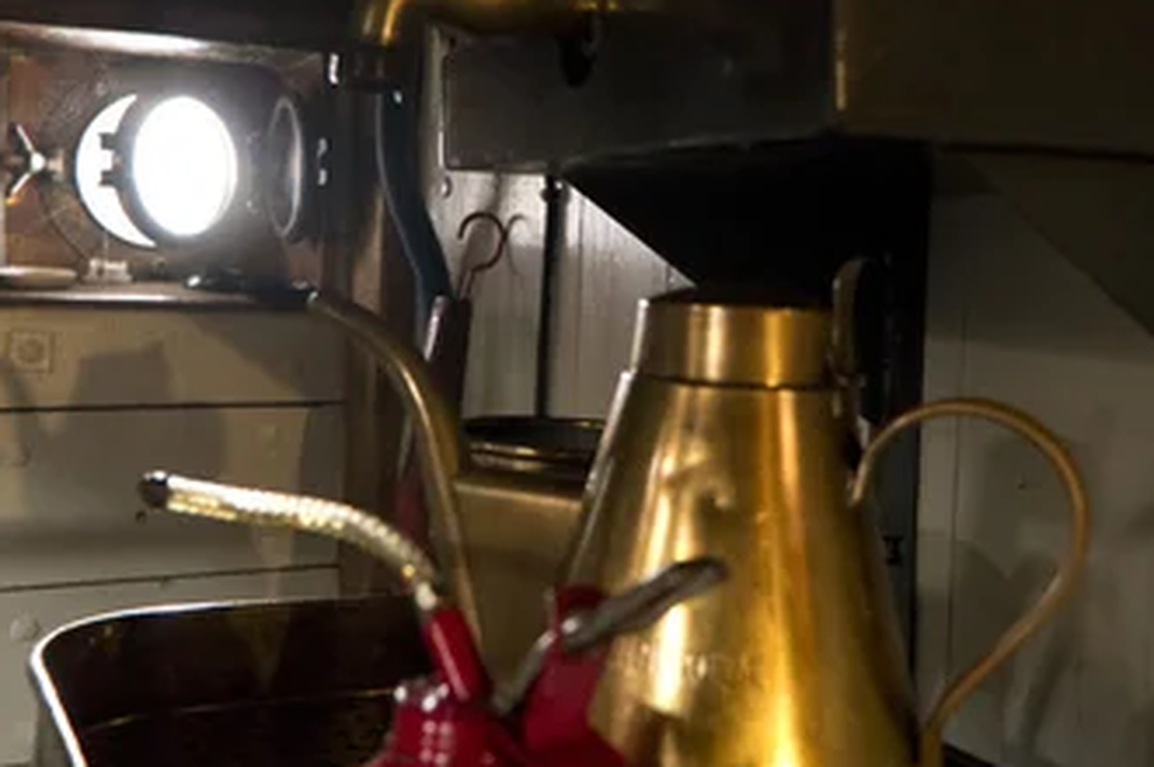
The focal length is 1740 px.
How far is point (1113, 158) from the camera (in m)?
0.714
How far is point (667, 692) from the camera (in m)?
0.679
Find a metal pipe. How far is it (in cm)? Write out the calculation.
Position in the image: (423, 430)
Edges: (332, 291), (475, 629)
Size in pixels = sqrt((475 - 332)^2 + (629 - 291)^2) = 367 px
Physical size: about 16.8 cm
Depth = focal length * physical size / size in pixels = 1740 * 16.8 / 367 = 79.7 cm
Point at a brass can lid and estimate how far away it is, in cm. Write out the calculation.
Position in the image: (733, 343)
Edges: (636, 332), (828, 350)
Size in pixels = sqrt((828 - 636)^2 + (350 - 332)^2) = 193 px
Physical size: about 7.9 cm
Depth = focal length * physical size / size in pixels = 1740 * 7.9 / 193 = 71.2 cm
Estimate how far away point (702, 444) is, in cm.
70.9
